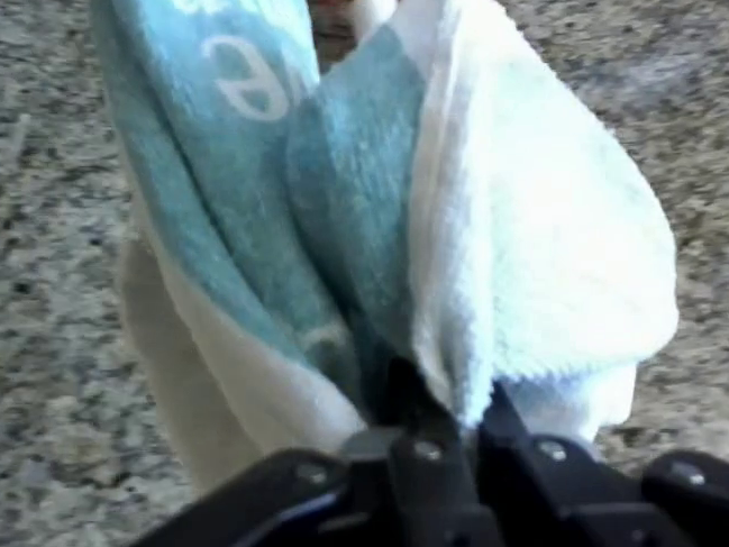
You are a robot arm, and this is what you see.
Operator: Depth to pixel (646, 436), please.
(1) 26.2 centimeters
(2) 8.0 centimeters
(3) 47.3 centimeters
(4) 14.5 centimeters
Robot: (3) 47.3 centimeters
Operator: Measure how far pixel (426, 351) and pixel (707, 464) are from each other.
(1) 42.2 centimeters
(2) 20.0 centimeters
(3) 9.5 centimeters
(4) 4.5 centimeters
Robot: (4) 4.5 centimeters
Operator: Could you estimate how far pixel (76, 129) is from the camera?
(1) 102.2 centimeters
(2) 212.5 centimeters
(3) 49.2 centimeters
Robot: (3) 49.2 centimeters
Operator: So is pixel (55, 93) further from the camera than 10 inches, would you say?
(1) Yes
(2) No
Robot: (1) Yes
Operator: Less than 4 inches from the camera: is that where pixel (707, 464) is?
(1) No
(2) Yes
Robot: (1) No
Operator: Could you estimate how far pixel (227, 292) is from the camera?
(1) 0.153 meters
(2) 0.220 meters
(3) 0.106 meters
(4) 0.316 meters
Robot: (1) 0.153 meters
